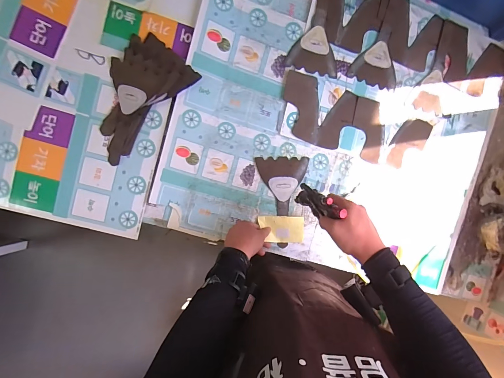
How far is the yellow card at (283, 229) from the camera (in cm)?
65.4
